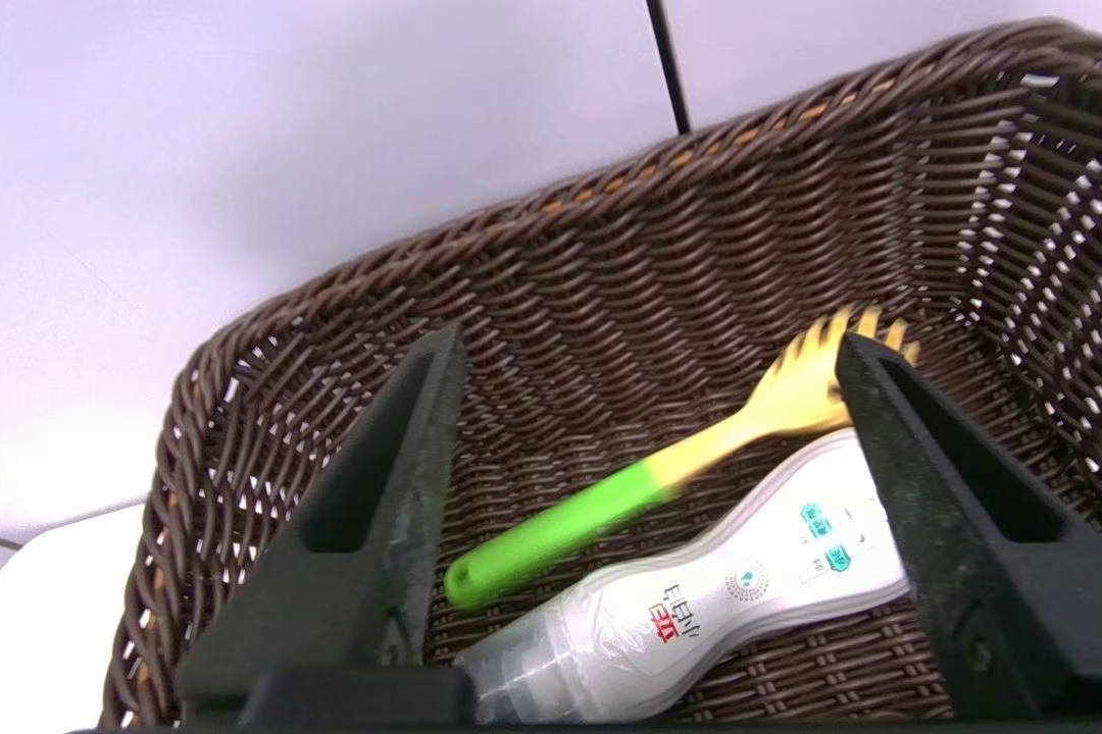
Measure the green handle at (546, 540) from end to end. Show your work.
Actual span ≈ 8.7 cm
Opposite edges: (447, 595), (656, 481)
Span in pixels = sqrt((656 - 447)^2 + (595 - 481)^2) = 238 px
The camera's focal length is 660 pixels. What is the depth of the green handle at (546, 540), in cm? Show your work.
Depth = focal length * actual span / span in pixels = 660 * 8.7 / 238 = 24.1 cm
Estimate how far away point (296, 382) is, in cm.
22.9
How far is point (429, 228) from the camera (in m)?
0.219
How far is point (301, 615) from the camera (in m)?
0.068
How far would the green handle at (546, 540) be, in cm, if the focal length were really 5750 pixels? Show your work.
Depth = focal length * actual span / span in pixels = 5750 * 8.7 / 238 = 210.2 cm
